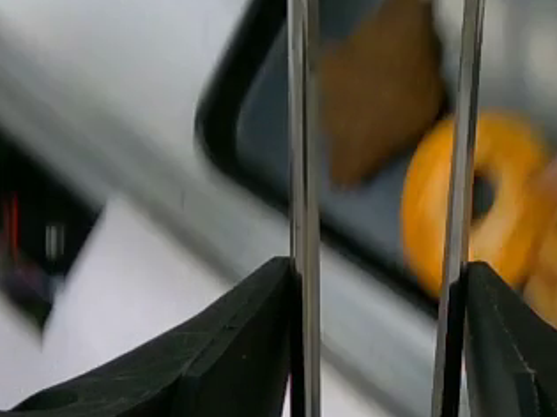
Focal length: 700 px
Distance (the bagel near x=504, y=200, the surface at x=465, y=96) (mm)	62
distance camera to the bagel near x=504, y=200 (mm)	338
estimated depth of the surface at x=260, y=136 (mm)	438
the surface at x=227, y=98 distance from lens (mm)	435
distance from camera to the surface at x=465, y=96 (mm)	360
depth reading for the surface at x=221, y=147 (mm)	438
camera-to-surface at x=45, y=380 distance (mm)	535
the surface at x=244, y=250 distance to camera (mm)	462
